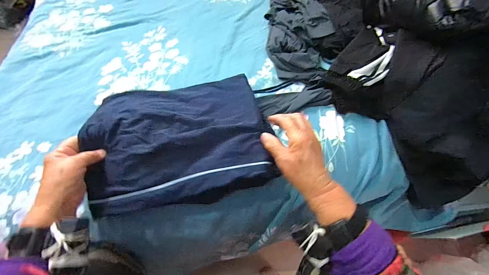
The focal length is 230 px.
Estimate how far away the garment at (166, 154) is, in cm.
44.3
